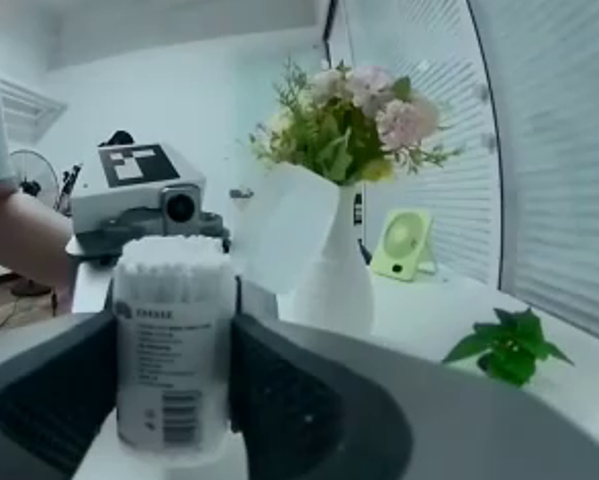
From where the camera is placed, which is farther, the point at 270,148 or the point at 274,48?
the point at 274,48

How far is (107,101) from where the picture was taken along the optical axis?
7.718ft

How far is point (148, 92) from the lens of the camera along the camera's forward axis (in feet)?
7.741

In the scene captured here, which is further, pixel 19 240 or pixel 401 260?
pixel 401 260

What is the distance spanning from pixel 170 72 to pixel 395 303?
269.6 cm

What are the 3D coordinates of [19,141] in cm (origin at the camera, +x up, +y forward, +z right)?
(92.6, 219.8, -285.6)

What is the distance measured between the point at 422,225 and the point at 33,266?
2.373 ft

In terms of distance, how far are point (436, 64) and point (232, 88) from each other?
203.4 cm

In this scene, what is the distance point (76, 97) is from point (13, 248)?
123.83 inches

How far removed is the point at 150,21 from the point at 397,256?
304.2cm

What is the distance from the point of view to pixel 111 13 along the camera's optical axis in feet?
7.239

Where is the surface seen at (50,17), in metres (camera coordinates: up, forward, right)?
(2.508, 2.090, -2.660)

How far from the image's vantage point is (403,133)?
0.279m

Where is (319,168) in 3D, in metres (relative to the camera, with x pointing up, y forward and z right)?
(0.079, 0.358, 0.025)

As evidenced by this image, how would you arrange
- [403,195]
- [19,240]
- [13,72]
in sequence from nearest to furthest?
[19,240] < [403,195] < [13,72]

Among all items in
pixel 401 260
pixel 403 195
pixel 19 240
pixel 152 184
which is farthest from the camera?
pixel 403 195

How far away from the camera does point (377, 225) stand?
1.439 m

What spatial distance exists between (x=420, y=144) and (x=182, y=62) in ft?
9.044

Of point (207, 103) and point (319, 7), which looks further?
point (207, 103)

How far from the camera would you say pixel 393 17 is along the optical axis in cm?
97.1

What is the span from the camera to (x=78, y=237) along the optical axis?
0.163 m

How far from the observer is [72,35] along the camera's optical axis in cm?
221.8

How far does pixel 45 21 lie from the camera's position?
204.8 centimetres
